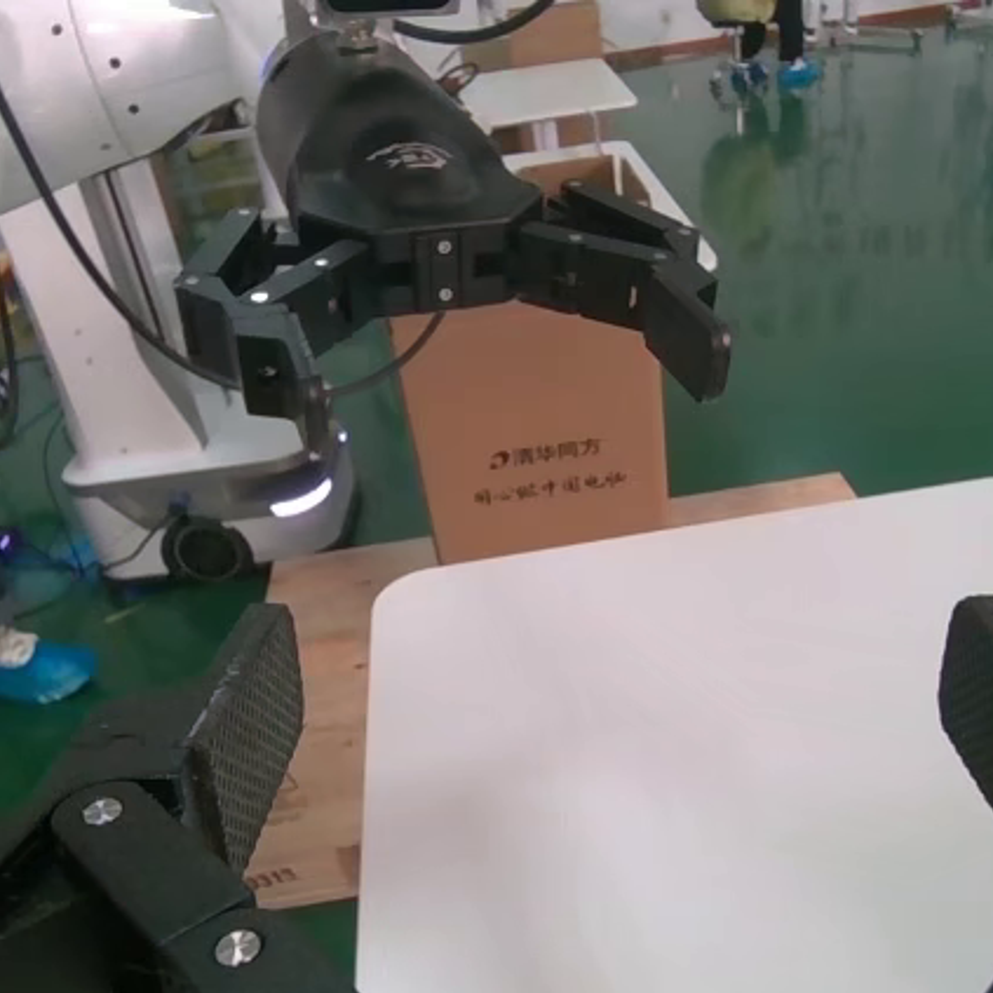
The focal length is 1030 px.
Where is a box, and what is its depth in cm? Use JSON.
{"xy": [534, 386], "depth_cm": 142.7}
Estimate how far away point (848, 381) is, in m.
2.393
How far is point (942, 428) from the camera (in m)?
2.198
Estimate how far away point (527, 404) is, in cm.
144.6
